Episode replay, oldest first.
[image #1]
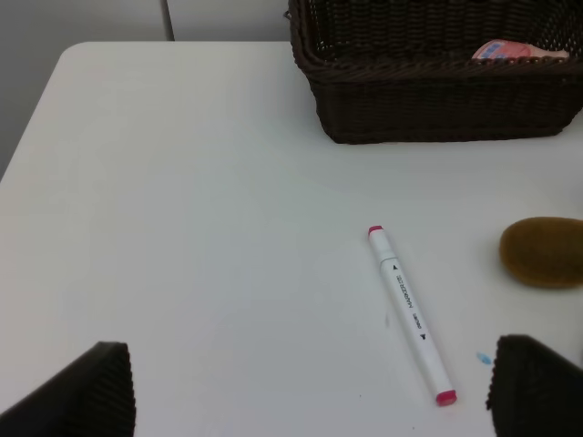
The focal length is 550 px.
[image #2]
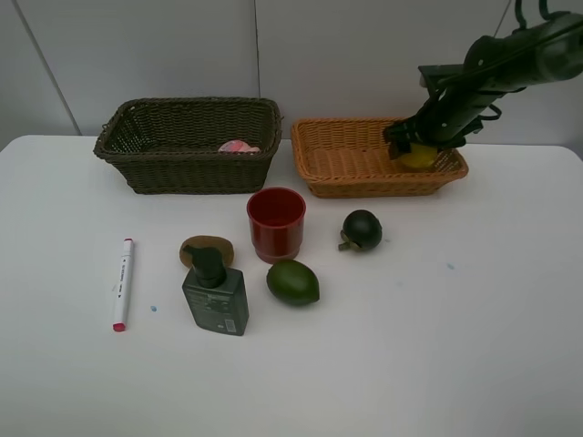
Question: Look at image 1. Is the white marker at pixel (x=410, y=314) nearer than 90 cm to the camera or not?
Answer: Yep.

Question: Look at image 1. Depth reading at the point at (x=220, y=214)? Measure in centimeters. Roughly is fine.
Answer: 49

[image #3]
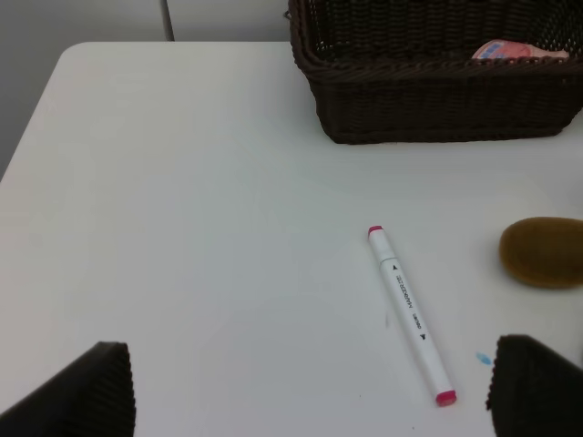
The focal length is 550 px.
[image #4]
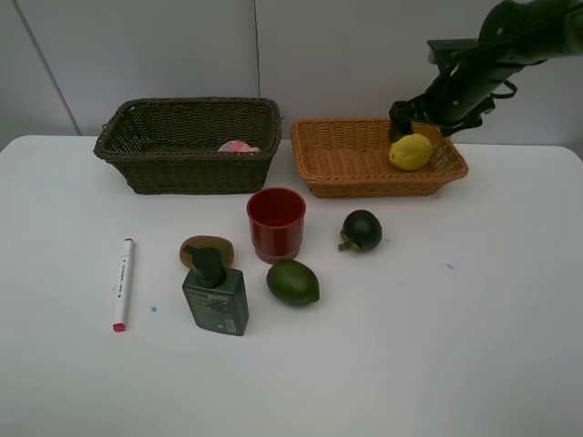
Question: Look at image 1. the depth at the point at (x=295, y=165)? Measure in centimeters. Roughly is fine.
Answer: 53

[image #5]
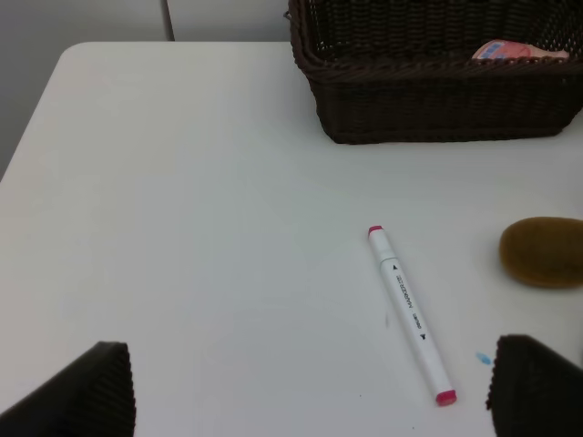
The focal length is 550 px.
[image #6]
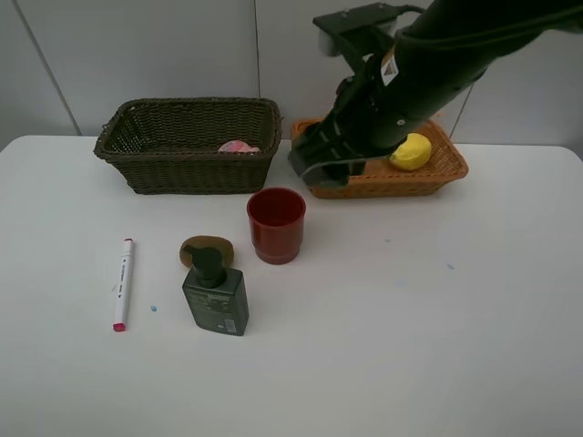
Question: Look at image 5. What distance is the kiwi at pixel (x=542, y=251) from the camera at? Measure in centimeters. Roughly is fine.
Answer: 43

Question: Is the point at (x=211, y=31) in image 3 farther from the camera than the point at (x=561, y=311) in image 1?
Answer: Yep.

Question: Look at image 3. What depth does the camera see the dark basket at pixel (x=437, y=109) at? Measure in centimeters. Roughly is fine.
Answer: 51

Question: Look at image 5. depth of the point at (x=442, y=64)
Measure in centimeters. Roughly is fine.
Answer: 46

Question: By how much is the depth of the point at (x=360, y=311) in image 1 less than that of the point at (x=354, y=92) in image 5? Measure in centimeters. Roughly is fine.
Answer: 7

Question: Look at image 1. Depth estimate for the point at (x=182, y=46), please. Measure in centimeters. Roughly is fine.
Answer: 68

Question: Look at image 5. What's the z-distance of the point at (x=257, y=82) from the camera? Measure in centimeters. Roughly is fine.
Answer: 63

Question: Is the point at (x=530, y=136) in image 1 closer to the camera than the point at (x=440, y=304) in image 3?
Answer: Nope.

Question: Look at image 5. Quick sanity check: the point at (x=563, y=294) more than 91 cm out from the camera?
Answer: Nope.

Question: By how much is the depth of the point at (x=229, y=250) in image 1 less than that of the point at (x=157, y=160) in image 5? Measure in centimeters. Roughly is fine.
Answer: 8

